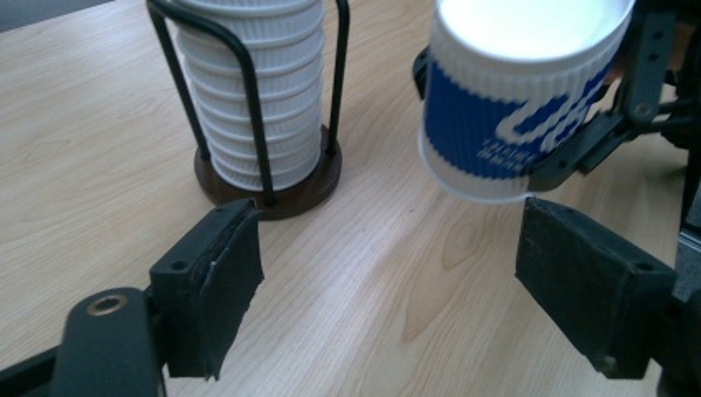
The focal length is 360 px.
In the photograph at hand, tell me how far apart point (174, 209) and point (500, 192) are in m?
0.204

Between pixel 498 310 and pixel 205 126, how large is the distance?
211mm

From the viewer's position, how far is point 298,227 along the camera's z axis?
0.243 m

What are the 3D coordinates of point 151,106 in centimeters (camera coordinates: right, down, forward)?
(-17.0, -7.8, 30.4)

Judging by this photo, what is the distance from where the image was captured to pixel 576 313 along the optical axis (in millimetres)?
77

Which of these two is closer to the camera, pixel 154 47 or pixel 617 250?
pixel 617 250

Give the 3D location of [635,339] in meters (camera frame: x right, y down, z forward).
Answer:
(0.053, 0.026, 0.067)

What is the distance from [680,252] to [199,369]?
1.128ft

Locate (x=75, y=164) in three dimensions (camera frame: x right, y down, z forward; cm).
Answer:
(-19.9, -2.5, 25.7)

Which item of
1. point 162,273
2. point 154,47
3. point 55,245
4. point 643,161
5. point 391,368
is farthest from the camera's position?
point 154,47

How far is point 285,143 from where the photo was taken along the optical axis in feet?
0.712

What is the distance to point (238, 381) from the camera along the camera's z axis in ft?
0.594

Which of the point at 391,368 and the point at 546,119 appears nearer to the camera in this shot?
the point at 546,119

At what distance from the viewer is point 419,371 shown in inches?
7.59

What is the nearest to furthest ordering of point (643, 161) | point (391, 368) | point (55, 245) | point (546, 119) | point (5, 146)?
1. point (546, 119)
2. point (391, 368)
3. point (55, 245)
4. point (5, 146)
5. point (643, 161)

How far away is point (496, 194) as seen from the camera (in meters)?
0.176

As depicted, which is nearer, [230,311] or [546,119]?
[230,311]

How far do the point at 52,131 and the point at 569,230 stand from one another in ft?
1.135

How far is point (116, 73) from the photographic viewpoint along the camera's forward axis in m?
0.328

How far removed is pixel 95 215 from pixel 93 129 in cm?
8.9

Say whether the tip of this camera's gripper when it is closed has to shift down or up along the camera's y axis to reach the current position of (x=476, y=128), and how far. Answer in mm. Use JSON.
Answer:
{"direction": "up", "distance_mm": 36}

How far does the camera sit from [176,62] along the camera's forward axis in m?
0.200

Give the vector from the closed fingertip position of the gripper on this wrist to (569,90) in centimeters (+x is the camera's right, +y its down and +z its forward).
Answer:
(6.9, -4.6, 1.4)

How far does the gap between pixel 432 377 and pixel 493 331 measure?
48mm

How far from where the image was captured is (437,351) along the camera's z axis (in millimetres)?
200

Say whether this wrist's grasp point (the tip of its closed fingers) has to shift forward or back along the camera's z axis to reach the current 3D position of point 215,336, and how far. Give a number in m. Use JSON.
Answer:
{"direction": "back", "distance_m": 0.042}

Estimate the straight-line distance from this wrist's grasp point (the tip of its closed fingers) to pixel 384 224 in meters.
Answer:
0.139
